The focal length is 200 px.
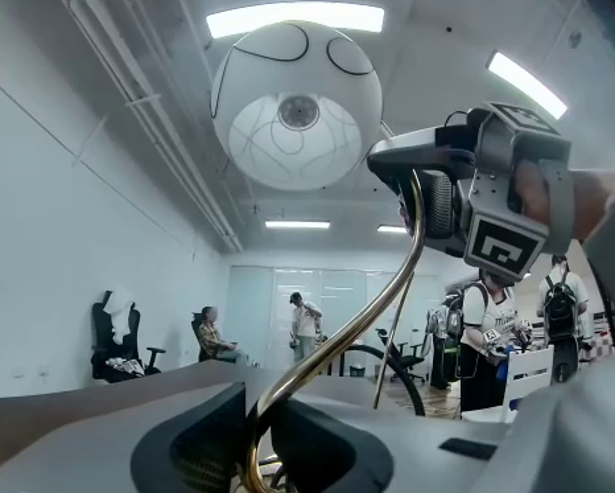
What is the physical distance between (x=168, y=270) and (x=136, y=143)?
5.669ft

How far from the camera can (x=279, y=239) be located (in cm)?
484.0

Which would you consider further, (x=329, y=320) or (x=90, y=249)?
(x=329, y=320)

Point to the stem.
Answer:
(367, 325)

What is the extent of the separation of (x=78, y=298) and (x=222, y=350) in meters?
1.90

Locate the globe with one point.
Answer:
[296,105]

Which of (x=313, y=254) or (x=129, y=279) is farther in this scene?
(x=313, y=254)

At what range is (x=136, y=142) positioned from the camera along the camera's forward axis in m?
1.70

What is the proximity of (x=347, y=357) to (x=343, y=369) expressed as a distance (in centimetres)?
27.4

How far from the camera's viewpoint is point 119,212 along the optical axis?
149.6 centimetres

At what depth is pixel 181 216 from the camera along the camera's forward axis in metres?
2.77

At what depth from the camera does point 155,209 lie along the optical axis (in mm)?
2103

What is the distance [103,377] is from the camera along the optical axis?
795 millimetres

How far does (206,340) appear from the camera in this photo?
2.25 meters

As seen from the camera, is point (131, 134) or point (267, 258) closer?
point (131, 134)

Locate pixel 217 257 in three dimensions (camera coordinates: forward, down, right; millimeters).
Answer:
(4186, 200, -2030)

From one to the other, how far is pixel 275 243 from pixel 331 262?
141.5cm

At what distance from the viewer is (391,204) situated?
4172 mm

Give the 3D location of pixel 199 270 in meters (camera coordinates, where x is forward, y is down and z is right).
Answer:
(3.340, 0.406, -2.001)
